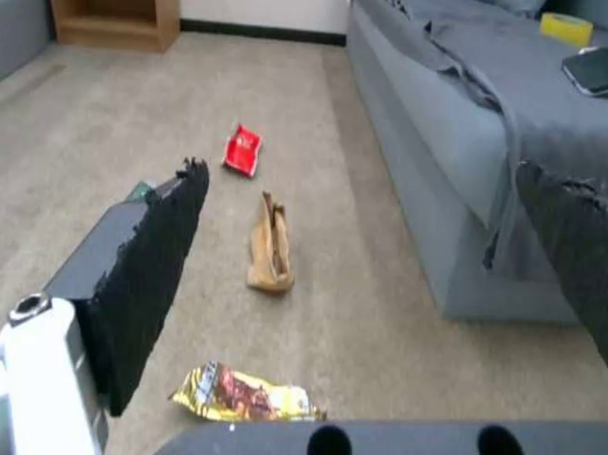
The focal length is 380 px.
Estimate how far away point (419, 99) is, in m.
0.747
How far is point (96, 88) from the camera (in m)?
1.229
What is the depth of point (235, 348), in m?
0.579
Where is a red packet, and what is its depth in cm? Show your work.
Position in the image: (244, 145)
Endpoints: (228, 142), (257, 157)
Apparent size = √((257 - 228)² + (157 - 142)²) = 33 px
Actual size ≈ 8.0 cm
Distance from the camera = focal length × actual size / apparent size = 380 × 8.0 / 33 = 92.1 cm
